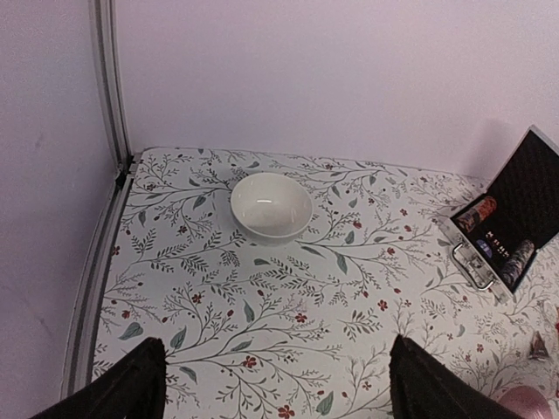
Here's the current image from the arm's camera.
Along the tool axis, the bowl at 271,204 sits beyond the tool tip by 13.8 inches.
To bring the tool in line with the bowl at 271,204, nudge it left.
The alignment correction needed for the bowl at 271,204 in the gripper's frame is 0.4 inches left and 4.2 inches down.
